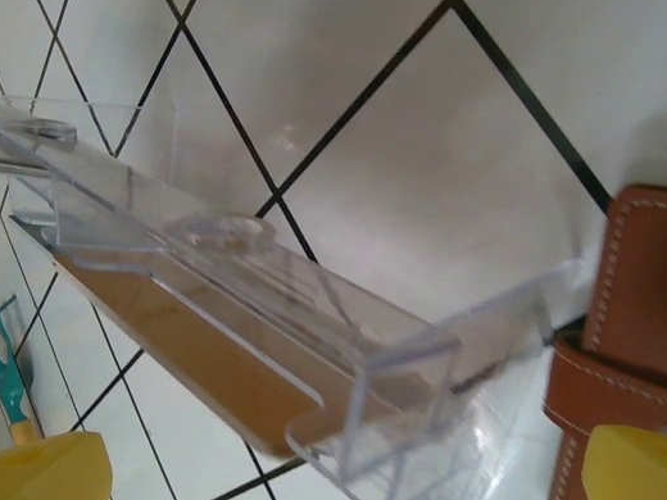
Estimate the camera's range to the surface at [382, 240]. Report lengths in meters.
Approximately 0.181 m.
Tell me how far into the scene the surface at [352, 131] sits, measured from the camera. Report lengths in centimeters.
Its depth is about 18.4 cm.
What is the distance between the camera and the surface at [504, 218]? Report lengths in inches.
Roughly 6.0 in from the viewpoint.
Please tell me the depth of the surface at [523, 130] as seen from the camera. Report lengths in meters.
It's about 0.145 m away.
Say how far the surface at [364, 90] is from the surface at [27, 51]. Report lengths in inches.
I get 11.8 in.
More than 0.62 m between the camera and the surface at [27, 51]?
No
